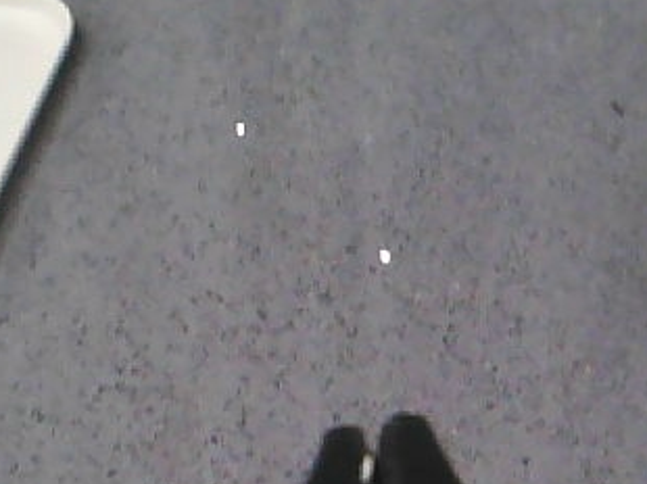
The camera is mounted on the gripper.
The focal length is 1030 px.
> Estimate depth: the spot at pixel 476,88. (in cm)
48.9 cm
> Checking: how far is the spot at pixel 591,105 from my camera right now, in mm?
484 mm
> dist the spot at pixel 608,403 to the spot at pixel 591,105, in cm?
16.9 cm
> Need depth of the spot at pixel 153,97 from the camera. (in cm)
47.3 cm
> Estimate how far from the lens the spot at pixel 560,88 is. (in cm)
49.1 cm
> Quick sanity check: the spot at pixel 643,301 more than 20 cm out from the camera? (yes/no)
Yes
